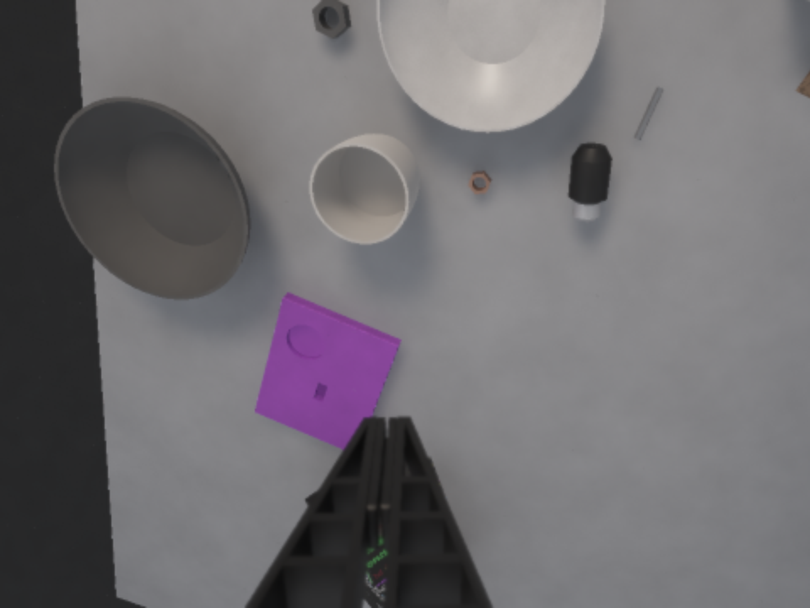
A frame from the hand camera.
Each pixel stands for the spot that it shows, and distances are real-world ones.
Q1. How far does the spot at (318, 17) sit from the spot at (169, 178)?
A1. About 16.2 cm

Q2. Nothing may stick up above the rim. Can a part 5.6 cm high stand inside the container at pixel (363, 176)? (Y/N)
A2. N

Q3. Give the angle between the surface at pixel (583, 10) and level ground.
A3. About 42°

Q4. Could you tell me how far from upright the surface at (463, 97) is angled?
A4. About 53°

